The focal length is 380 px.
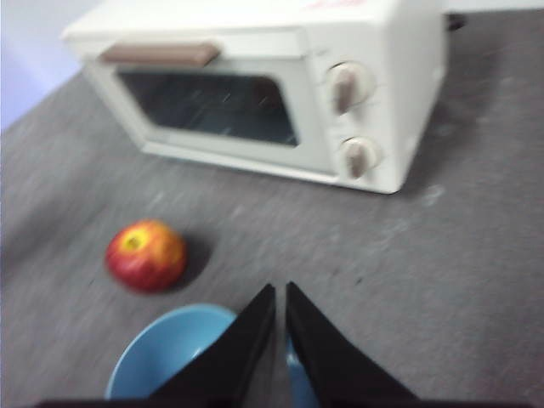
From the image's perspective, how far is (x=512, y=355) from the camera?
28.4cm

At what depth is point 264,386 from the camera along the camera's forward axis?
9.4 cm

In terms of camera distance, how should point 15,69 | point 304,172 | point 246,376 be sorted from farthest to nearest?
point 15,69 > point 304,172 > point 246,376

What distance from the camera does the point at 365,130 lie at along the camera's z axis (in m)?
0.33

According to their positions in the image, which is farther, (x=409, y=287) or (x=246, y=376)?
(x=409, y=287)

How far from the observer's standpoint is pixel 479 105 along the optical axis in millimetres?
467

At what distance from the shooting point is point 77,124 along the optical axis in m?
0.70

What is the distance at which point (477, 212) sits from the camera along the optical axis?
0.37m

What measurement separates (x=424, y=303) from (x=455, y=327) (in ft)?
0.10

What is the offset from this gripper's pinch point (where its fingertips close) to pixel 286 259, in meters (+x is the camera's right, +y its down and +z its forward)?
(0.006, 0.029, 0.269)

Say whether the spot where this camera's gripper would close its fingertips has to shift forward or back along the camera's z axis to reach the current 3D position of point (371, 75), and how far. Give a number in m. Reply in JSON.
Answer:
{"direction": "forward", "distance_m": 0.161}

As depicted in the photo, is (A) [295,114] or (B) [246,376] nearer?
(B) [246,376]

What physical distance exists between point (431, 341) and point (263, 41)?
273 mm

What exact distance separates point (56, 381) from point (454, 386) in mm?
353

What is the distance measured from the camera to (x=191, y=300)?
389 mm

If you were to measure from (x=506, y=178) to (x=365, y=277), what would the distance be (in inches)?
7.01

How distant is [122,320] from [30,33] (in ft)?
3.64

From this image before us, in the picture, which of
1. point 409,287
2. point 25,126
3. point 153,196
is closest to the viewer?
point 409,287

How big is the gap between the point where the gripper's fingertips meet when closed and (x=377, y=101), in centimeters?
22.2

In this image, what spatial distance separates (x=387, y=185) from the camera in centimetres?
37.2

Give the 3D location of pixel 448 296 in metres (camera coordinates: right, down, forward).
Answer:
(0.143, 0.079, 0.326)

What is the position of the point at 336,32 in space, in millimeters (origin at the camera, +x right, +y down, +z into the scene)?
(40, -120, 271)

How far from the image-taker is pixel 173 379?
7.2cm

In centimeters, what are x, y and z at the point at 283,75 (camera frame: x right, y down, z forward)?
(0.4, -10.8, 32.6)

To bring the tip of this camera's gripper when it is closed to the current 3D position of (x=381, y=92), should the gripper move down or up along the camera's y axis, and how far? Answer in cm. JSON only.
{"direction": "up", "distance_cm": 11.4}

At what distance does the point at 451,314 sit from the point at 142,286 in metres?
0.28

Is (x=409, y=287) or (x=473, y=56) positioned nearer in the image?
(x=409, y=287)
